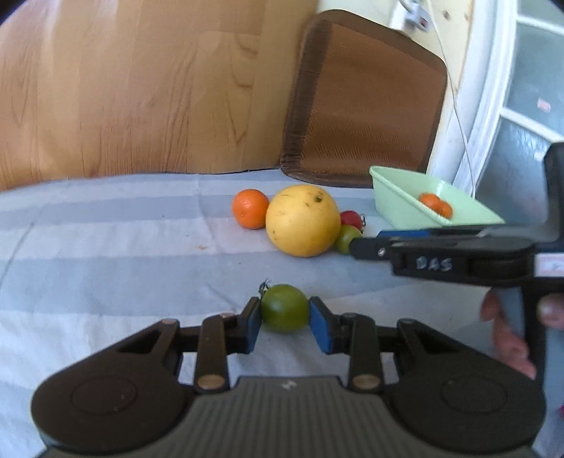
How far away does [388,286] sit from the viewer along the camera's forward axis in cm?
21.5

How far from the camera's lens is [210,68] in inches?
11.84

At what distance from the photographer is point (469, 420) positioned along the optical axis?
38 mm

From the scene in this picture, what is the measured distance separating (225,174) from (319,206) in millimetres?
237

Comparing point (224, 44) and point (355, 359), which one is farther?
point (224, 44)

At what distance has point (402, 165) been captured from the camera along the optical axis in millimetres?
549

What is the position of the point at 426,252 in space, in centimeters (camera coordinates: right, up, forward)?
(7.6, -0.6, 13.1)

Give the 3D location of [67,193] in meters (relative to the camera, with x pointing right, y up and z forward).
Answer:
(-0.310, 0.069, 0.264)

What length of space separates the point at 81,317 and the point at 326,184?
1.254 feet

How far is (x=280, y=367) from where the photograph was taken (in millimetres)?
138

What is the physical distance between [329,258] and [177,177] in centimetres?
26.0

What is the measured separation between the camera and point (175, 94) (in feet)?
1.001

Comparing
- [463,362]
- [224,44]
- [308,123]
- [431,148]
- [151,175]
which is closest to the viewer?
[463,362]

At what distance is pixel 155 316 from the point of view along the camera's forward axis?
0.149 m

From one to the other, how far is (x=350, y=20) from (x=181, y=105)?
305mm

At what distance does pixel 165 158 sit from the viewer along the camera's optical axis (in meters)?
0.354

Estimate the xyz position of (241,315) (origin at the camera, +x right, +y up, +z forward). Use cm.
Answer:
(-2.3, -3.5, 11.9)

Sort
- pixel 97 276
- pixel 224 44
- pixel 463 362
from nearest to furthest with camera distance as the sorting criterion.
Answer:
1. pixel 463 362
2. pixel 97 276
3. pixel 224 44

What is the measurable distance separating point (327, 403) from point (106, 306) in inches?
6.38

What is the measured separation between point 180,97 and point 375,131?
36.3 centimetres

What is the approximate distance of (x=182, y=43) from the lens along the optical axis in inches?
10.41

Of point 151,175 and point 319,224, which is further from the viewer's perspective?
point 151,175

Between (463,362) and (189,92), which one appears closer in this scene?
(463,362)
